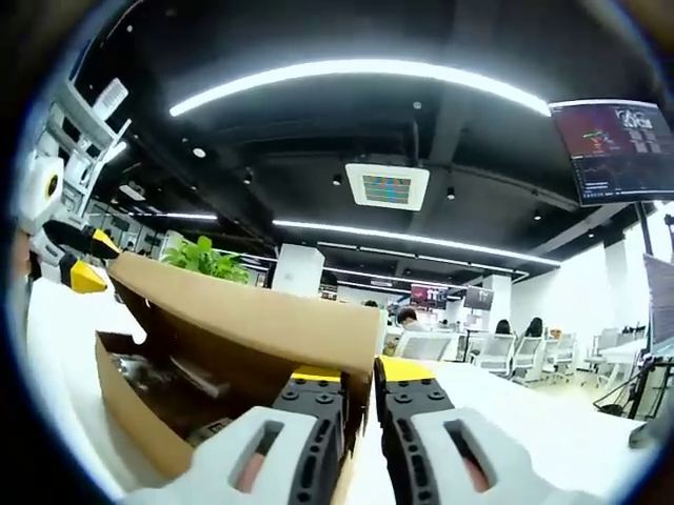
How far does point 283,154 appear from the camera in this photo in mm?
2446

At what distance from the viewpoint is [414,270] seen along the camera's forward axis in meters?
4.435

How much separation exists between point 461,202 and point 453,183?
35.9cm

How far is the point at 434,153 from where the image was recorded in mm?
2036

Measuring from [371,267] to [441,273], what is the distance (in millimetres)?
1523

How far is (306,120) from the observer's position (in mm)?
1951

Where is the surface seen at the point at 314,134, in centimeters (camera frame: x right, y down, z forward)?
(-42.7, -133.1, 211.5)

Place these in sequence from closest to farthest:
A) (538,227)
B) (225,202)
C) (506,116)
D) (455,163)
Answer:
(506,116) < (455,163) < (538,227) < (225,202)

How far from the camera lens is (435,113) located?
5.278 feet

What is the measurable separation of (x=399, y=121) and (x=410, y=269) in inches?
123.84

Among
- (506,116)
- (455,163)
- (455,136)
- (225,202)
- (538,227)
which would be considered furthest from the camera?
(225,202)

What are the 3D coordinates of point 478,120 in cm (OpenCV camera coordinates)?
(114.5, -125.3, 150.9)

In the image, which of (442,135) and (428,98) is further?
(442,135)

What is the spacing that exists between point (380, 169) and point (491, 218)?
1.693 metres

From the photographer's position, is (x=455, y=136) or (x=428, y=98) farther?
(x=455, y=136)

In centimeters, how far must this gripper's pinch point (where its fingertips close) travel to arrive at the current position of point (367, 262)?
433.0

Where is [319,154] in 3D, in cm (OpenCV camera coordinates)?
(-39.8, -120.1, 237.4)

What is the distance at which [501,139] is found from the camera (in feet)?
5.173

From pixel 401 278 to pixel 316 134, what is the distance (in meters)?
3.202

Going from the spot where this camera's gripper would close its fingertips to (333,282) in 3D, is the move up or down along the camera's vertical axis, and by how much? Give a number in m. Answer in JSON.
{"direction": "down", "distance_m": 0.471}

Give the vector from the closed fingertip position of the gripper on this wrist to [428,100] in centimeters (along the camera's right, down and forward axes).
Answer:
(64.1, -143.0, 138.3)

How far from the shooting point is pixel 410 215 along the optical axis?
10.228 ft

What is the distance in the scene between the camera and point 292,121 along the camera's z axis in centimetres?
197.4

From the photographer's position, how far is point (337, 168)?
2585mm

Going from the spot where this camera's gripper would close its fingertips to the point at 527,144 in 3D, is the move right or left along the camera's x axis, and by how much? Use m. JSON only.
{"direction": "right", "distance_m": 1.698}

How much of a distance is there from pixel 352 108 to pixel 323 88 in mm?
341

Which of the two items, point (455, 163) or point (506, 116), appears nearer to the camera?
point (506, 116)
